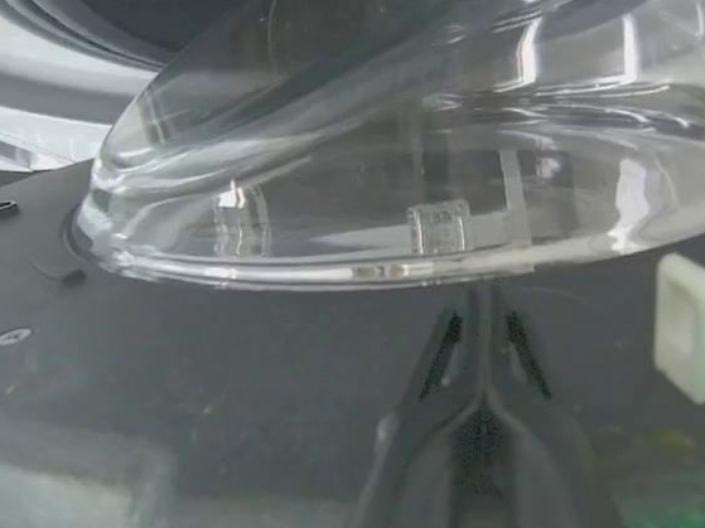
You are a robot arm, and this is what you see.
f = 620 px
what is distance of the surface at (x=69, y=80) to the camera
Close to 0.382 metres.
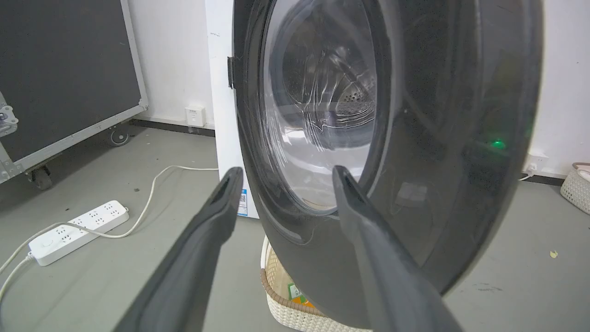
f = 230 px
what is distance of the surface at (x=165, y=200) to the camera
Close to 0.807 metres.
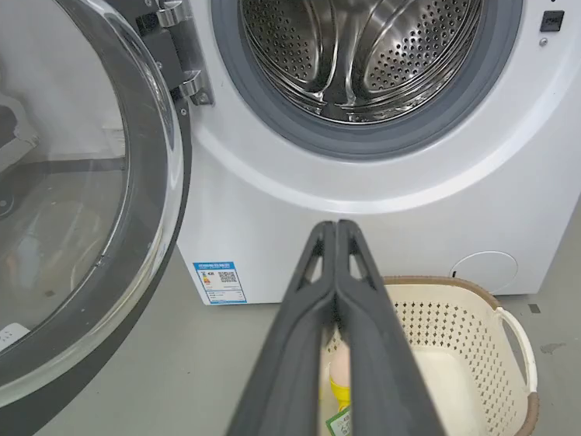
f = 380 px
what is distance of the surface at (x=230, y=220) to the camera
Close to 0.584 metres.
